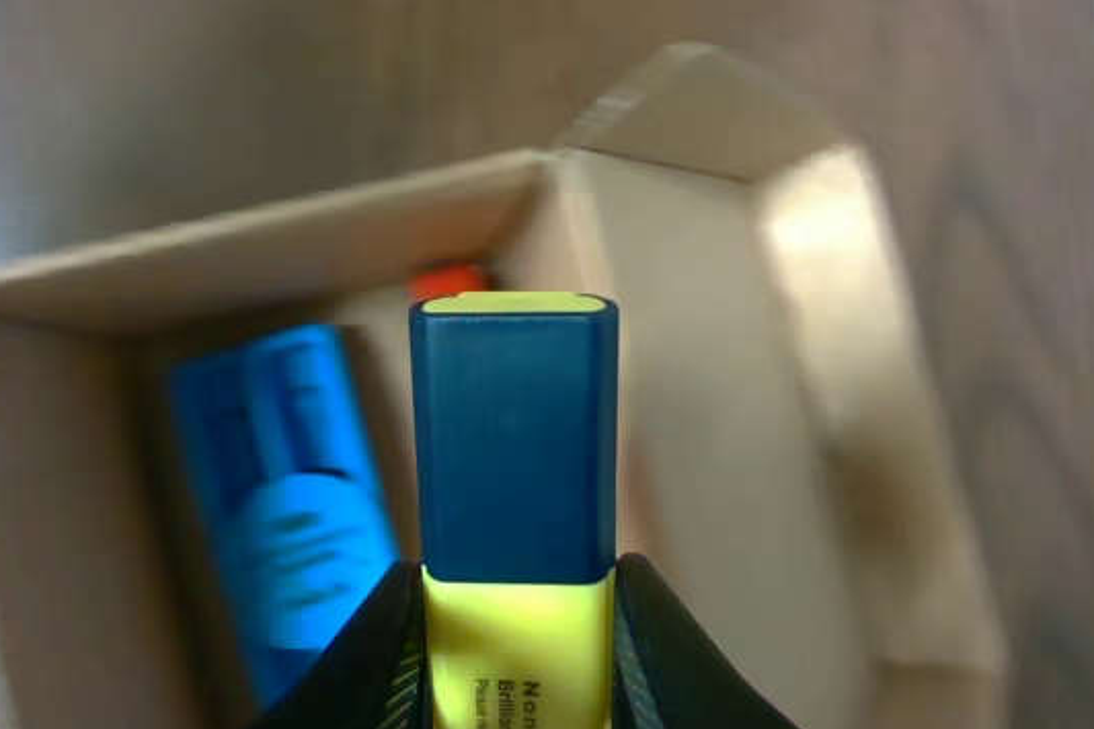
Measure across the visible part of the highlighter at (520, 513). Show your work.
Actual size: about 2.2 cm
Edge pixels: (421, 513), (614, 513)
Apparent size = 614 - 421 = 193 px
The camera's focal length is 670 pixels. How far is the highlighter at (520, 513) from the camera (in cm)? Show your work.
Depth = focal length * actual size / apparent size = 670 * 2.2 / 193 = 7.6 cm
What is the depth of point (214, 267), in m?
0.163
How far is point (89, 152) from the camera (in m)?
0.230
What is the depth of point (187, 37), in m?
0.239
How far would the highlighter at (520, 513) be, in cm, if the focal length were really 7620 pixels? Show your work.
Depth = focal length * actual size / apparent size = 7620 * 2.2 / 193 = 86.9 cm
